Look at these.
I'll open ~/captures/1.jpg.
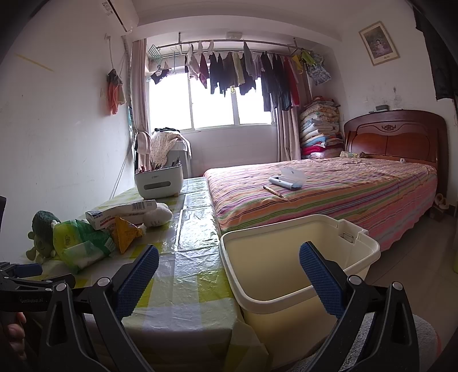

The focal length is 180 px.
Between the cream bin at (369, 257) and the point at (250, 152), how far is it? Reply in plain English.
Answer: Estimated: 299 cm.
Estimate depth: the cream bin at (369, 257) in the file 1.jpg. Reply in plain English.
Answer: Around 16 cm.
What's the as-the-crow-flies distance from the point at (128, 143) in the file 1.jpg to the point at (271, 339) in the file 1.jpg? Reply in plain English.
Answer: My estimate is 199 cm.
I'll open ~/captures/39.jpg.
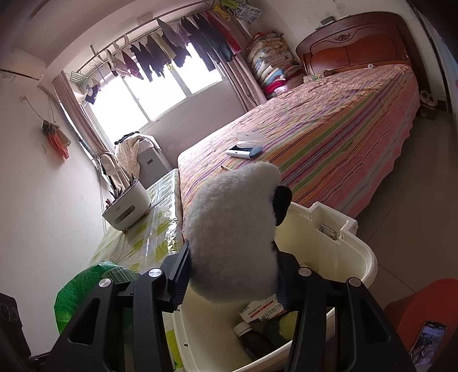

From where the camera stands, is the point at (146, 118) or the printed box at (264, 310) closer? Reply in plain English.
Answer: The printed box at (264, 310) is in front.
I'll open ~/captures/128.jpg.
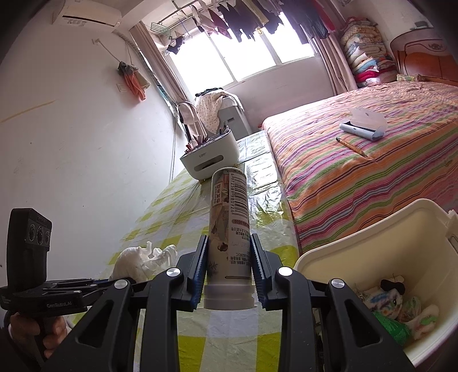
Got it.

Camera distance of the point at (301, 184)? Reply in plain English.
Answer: Looks like 35 cm.
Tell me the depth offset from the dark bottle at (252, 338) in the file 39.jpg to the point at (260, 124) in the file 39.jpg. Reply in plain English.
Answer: The point at (260, 124) in the file 39.jpg sits 57 cm further back.
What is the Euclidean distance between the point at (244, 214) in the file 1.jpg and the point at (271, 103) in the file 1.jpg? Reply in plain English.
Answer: Approximately 268 cm.
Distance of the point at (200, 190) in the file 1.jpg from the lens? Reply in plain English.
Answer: Looks like 75 cm.
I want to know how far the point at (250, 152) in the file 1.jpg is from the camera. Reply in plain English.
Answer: It's roughly 303 cm from the lens.
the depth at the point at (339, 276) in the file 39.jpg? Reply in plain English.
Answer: The point at (339, 276) in the file 39.jpg sits about 19 cm away.
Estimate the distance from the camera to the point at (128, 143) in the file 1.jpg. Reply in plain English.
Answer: About 162 cm from the camera.
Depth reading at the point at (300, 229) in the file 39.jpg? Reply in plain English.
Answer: The point at (300, 229) in the file 39.jpg sits about 24 cm away.
